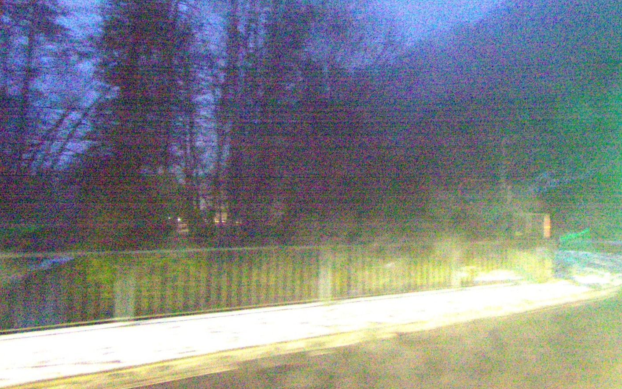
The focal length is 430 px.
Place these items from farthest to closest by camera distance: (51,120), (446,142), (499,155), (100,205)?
(51,120) → (499,155) → (446,142) → (100,205)

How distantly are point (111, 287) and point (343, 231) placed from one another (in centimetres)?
961

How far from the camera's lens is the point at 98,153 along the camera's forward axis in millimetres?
16090

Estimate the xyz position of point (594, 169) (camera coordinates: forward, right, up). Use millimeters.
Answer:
(49971, 32524, 2675)

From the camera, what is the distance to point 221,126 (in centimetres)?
1802

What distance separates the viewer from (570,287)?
872 centimetres

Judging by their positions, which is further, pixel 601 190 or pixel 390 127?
pixel 601 190

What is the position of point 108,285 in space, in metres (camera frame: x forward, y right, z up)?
(11.36, -5.36, -2.31)

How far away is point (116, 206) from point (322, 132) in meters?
8.48

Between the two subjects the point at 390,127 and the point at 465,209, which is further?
the point at 465,209

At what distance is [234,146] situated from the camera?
20611mm

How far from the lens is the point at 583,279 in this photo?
9.98 m

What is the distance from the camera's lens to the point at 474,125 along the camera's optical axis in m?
18.8

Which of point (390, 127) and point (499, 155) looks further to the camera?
point (499, 155)

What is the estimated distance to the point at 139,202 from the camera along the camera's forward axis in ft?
38.2

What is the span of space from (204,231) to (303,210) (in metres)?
3.66

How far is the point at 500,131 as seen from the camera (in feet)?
93.5

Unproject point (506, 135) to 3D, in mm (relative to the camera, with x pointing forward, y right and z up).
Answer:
(28651, 12810, 3690)

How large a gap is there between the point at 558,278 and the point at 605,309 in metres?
2.40

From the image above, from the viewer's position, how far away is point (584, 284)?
9.16 meters

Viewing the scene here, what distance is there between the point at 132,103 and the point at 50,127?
18.2 metres

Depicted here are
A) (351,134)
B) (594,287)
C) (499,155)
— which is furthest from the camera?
(499,155)

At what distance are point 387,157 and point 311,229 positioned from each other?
14.1 feet
